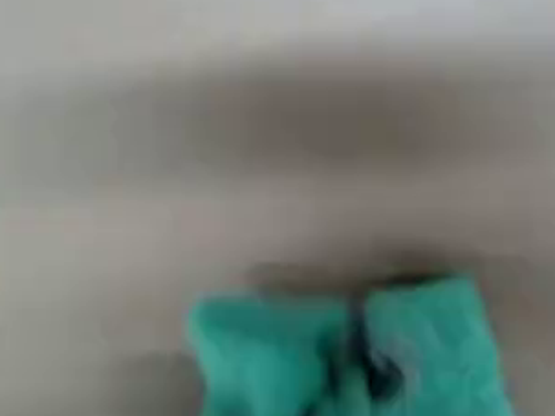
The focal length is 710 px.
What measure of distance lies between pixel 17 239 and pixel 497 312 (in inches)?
5.66

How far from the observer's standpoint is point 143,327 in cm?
22.1

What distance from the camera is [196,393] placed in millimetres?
224

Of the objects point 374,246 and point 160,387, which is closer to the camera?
point 374,246

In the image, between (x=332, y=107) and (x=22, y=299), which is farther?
(x=22, y=299)

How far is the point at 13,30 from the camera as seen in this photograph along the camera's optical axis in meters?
0.20

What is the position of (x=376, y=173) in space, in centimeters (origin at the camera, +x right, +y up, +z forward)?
(2.8, 1.0, 19.6)

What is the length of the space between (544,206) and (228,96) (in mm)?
92

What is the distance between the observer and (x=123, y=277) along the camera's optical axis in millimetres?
218

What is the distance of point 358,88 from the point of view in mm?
191

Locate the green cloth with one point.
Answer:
(354, 407)

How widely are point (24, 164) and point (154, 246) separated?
0.143 feet

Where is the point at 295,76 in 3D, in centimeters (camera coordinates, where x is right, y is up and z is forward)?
(0.5, 3.5, 19.3)

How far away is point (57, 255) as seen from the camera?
0.723 feet

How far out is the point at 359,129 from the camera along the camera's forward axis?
0.19 metres

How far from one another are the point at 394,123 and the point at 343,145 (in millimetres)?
15

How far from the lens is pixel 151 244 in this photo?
0.21 metres
